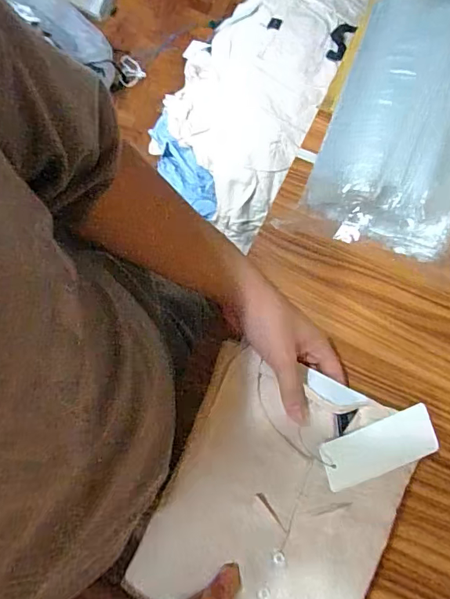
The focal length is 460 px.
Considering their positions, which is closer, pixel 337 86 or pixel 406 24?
pixel 406 24

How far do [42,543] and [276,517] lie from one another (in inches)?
9.09

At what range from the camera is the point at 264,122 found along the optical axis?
32.75 inches

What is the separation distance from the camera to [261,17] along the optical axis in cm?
85.4

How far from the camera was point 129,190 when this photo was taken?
38.5cm

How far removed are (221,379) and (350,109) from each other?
0.32 m

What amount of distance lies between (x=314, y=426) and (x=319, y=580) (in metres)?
0.13

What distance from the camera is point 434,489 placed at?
46.9 centimetres

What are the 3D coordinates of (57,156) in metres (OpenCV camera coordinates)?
(-0.106, -0.092, 0.297)

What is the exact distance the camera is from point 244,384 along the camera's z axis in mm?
462

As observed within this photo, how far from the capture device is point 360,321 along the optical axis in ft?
1.65

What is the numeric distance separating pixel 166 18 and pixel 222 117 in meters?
0.91

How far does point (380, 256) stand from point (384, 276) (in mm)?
23

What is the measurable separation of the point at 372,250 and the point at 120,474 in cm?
33.9

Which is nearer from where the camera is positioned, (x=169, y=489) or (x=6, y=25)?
(x=6, y=25)

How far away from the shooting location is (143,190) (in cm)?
39.0

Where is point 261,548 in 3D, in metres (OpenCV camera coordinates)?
(0.035, 0.225, 0.441)

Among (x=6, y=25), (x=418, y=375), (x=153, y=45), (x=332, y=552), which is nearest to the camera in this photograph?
(x=6, y=25)

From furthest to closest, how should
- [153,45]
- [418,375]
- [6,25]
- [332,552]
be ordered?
[153,45] → [418,375] → [332,552] → [6,25]

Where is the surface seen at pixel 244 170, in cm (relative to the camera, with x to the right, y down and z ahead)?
(3.9, -25.3, 87.9)

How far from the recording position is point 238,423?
1.522ft

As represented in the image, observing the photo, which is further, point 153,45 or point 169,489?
point 153,45

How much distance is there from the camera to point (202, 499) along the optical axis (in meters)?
0.46
